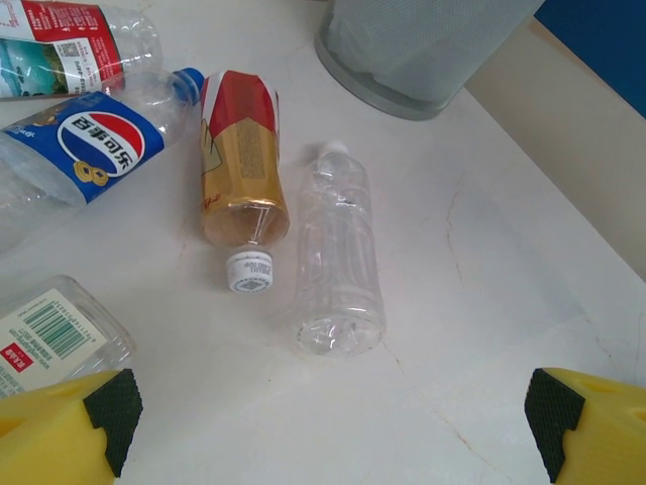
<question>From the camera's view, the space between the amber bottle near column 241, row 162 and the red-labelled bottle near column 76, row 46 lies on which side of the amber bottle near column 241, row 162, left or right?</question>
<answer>left</answer>
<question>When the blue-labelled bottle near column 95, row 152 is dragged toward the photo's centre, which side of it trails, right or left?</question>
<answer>left</answer>
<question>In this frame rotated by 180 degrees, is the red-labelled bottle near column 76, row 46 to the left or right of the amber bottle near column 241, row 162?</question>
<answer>right</answer>
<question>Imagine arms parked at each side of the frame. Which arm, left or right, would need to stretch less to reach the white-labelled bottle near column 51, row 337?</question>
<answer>left</answer>
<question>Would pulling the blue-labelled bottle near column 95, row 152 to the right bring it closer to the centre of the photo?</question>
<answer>yes</answer>
